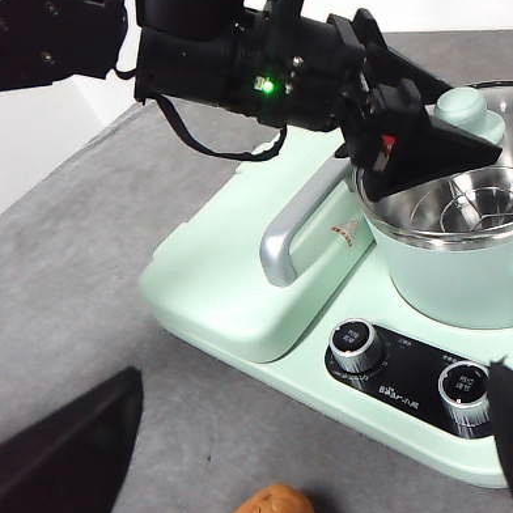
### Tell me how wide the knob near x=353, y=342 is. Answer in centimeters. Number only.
3.2

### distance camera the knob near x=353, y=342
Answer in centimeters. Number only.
40.1

